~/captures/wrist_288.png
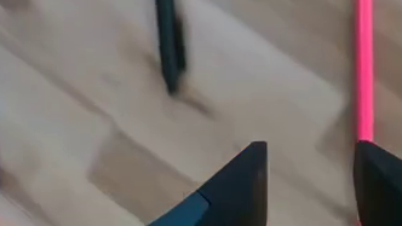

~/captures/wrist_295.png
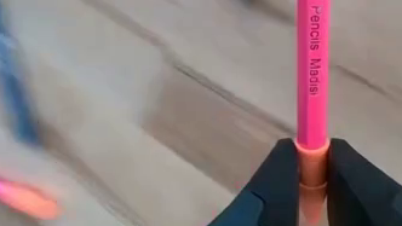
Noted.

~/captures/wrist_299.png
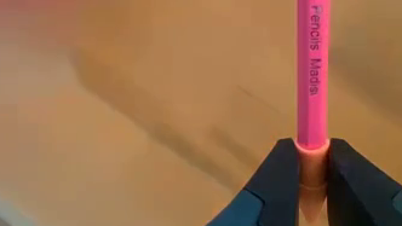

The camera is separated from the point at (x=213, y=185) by 16.6cm.
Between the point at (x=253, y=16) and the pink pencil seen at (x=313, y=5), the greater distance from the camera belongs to the point at (x=253, y=16).
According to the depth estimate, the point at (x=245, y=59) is 15.5cm from the camera.
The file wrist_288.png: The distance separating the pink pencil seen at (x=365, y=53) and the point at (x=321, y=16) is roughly 3.0cm.
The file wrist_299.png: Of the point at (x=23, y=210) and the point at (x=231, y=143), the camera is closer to the point at (x=231, y=143).
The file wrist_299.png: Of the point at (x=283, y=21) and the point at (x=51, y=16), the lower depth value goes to the point at (x=283, y=21).
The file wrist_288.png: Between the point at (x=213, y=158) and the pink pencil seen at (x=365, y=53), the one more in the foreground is the pink pencil seen at (x=365, y=53).
